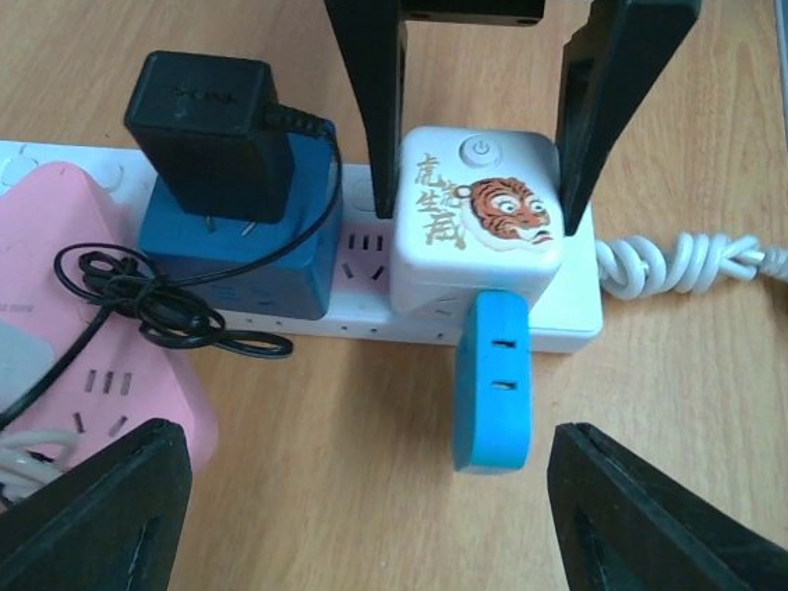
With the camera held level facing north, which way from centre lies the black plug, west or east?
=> west
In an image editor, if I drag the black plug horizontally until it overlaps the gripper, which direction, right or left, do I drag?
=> right
